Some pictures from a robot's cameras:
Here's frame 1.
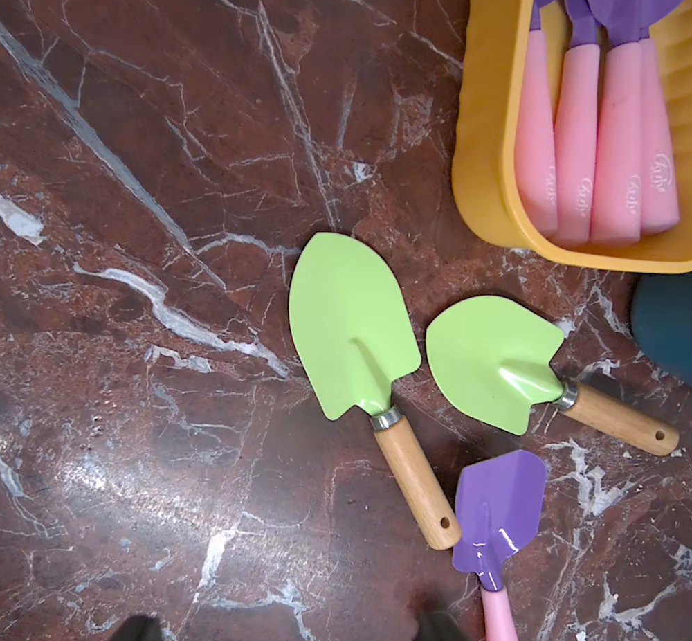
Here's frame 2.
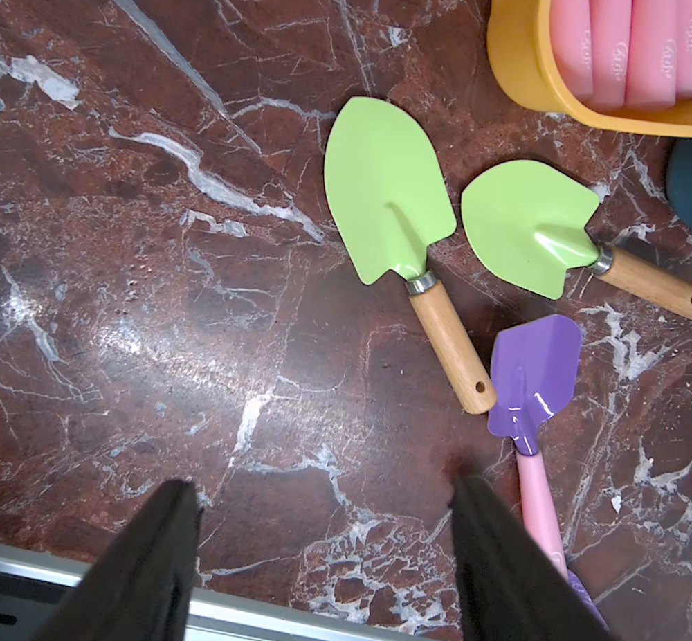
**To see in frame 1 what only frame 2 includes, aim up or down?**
down

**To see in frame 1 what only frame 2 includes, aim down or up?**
down

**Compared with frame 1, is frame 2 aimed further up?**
no

